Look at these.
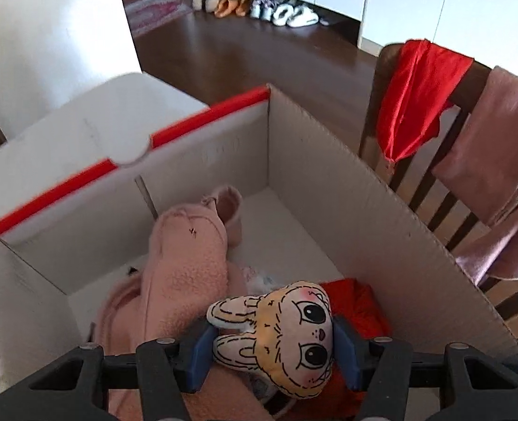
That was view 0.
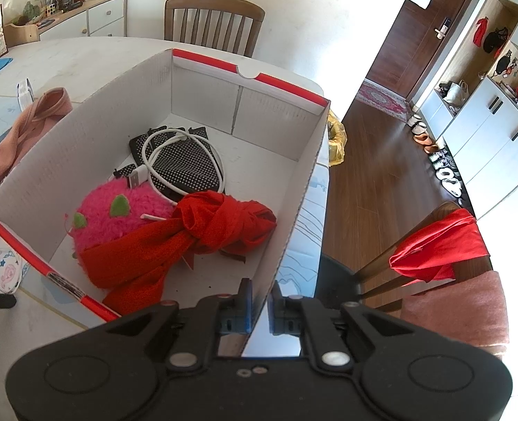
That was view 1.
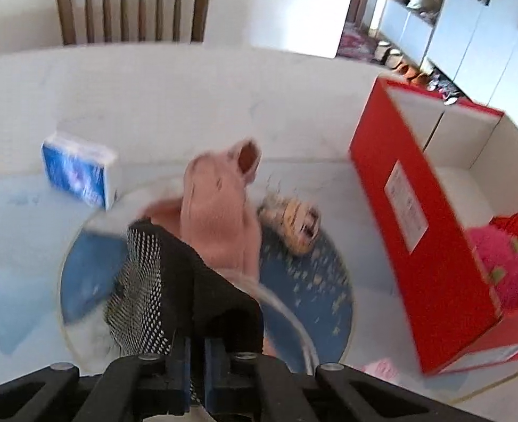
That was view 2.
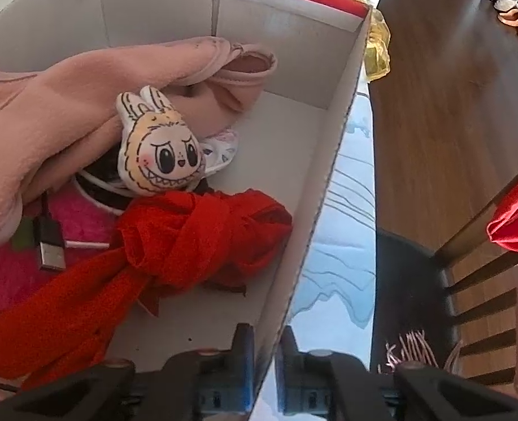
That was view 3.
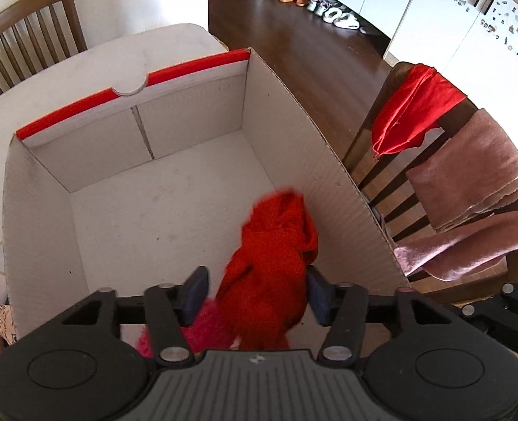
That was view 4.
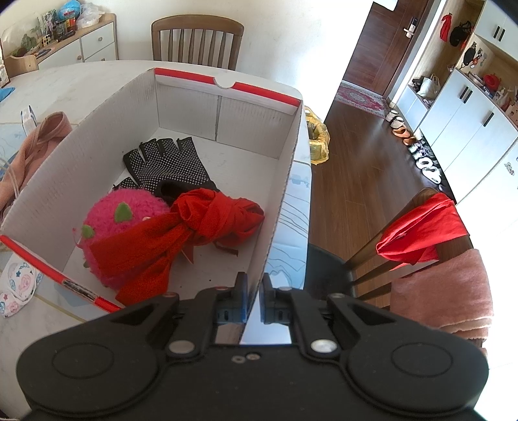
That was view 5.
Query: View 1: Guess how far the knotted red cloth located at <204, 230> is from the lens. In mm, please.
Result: 184
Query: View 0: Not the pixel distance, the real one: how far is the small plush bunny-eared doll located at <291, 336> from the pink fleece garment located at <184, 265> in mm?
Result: 76
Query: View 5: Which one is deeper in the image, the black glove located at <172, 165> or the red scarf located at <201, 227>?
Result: black glove
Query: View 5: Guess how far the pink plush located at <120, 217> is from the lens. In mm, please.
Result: 173
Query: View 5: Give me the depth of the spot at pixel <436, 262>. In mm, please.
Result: 370
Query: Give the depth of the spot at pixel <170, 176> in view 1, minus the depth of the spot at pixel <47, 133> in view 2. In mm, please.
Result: -134
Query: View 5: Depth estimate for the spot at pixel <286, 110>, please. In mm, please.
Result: 278
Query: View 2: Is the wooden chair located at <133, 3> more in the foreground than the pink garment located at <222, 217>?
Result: Nope.
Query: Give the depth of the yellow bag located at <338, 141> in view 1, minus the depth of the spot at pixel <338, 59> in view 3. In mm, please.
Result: 933
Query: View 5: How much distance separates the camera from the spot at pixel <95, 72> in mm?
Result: 449
